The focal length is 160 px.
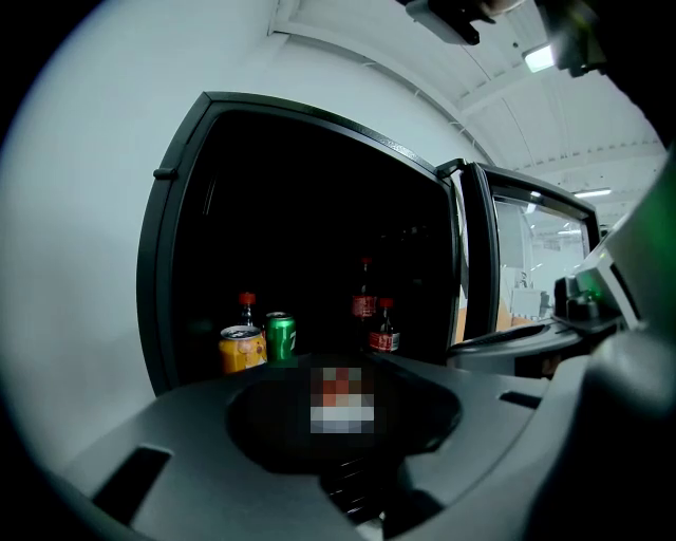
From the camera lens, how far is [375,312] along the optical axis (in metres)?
0.31

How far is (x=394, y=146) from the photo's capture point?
0.532 ft

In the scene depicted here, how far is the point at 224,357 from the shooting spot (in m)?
0.15

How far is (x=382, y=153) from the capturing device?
0.15 m

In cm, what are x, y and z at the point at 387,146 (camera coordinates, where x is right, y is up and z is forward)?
(5.7, 14.8, 15.7)

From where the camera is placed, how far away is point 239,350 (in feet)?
0.52

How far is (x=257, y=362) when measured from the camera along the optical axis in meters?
0.17

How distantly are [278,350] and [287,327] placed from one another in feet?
0.16

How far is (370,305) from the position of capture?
0.31 m

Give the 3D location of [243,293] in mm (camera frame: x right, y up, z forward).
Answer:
(-157, -36, 238)

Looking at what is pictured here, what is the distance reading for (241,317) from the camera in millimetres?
229

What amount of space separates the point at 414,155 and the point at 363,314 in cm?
28.6

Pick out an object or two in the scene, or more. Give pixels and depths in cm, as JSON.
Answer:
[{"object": "green can", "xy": [279, 336], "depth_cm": 27.1}, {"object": "orange can", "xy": [243, 348], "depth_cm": 16.2}]
